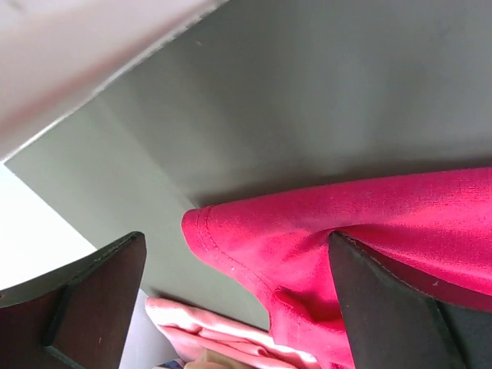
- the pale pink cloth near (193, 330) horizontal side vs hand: Left
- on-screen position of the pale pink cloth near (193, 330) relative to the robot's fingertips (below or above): Below
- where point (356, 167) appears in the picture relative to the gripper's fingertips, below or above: Above
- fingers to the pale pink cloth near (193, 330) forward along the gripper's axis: 1.8 centimetres
